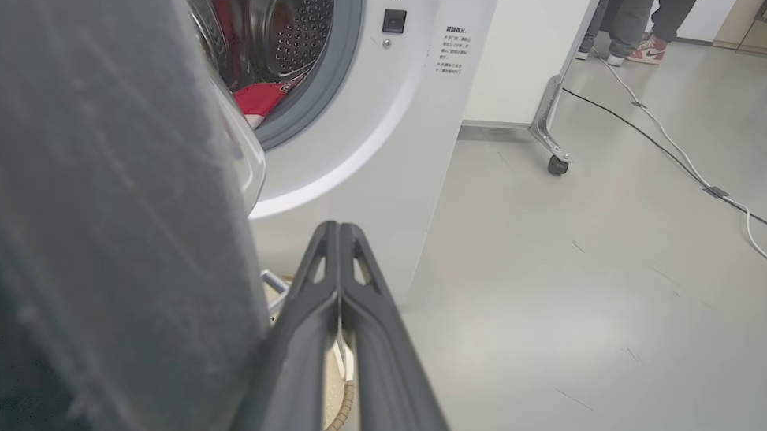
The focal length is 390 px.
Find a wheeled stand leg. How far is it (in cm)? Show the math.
Position in the image: (560, 158)
Opposite edges: (543, 92), (554, 174)
Apparent size = sqrt((554 - 543)**2 + (174 - 92)**2) = 83 px
Physical size ~ 24.8 cm
Depth = focal length * physical size / apparent size = 390 * 24.8 / 83 = 116.5 cm
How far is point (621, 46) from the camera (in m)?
2.076
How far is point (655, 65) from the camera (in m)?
2.250
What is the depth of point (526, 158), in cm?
117.1
